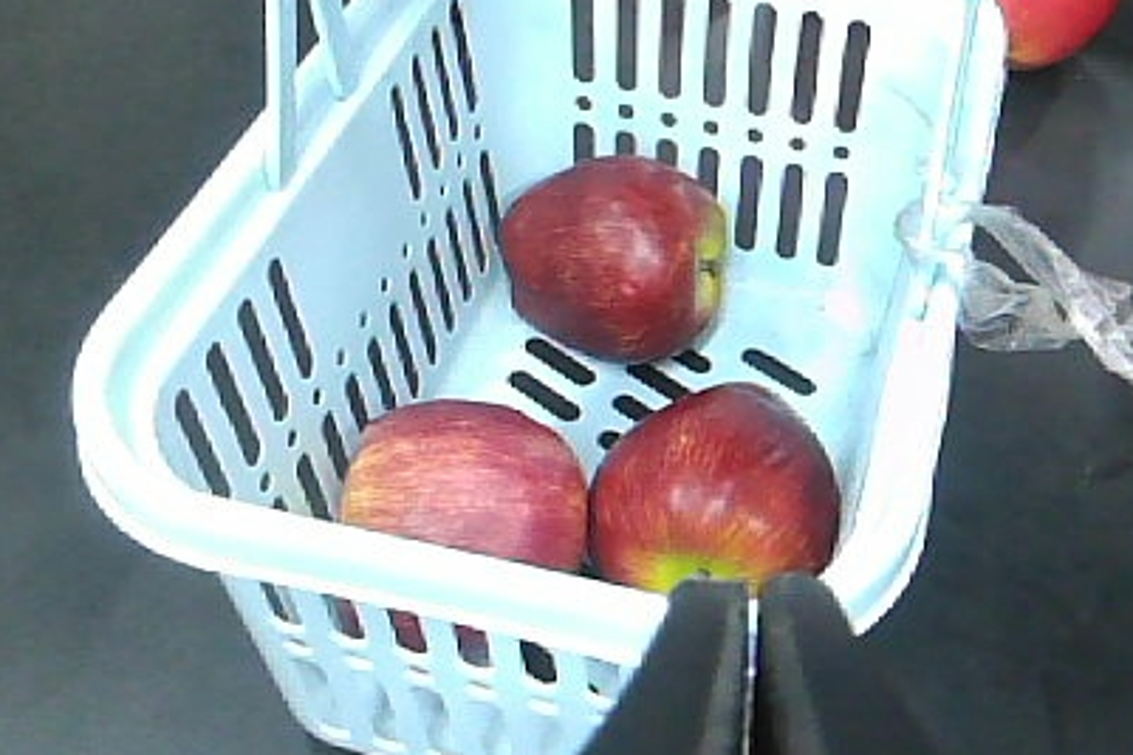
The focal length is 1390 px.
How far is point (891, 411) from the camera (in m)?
0.328
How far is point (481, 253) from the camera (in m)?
0.527
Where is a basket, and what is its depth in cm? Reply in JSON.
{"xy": [541, 29], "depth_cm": 49.0}
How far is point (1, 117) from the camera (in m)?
0.606
